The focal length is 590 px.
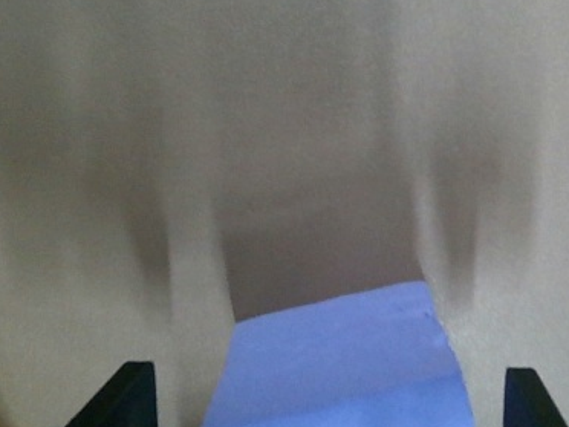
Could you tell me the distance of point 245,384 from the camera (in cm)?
13.9

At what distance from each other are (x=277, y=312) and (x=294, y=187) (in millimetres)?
39

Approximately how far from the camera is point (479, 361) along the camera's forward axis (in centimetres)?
18.5

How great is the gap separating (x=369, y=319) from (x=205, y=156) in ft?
0.216

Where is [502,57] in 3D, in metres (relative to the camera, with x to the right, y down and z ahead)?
(0.063, -0.045, 0.162)

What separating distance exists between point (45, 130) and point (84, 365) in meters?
0.073

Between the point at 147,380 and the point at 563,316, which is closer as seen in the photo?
the point at 147,380

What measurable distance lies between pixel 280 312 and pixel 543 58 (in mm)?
109

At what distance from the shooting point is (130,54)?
0.171 metres

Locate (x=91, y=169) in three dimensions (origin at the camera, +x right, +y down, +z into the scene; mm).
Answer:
(-55, -13, 180)

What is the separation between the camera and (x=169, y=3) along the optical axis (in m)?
0.167

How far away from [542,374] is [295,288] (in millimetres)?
84

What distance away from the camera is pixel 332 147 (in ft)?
0.565

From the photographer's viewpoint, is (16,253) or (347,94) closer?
(347,94)

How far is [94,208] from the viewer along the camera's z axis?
0.183 meters

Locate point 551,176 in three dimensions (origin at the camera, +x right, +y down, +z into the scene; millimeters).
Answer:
(80, -11, 168)

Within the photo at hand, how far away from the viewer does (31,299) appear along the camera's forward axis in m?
0.192

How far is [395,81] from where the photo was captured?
0.166 metres

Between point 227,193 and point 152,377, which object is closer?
point 152,377

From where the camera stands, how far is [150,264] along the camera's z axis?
0.186 metres

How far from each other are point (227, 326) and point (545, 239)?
101mm
